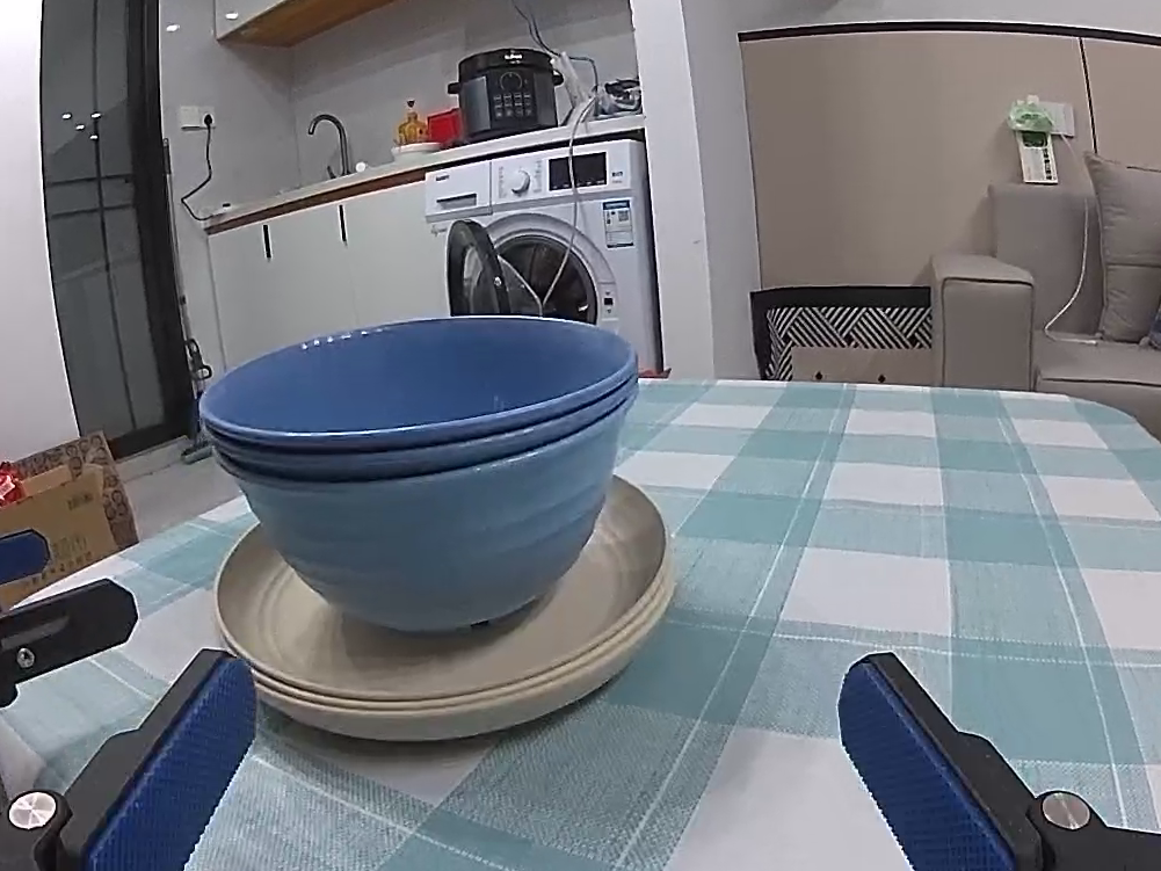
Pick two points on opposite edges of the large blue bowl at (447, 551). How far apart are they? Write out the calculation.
Actual size ≈ 10.8 cm
Edge pixels: (284, 559), (598, 510)
Size in pixels = √((598 - 284)² + (559 - 510)²) = 318 px
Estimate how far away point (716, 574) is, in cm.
32.2
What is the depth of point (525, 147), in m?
1.68
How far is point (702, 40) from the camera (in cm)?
146.4
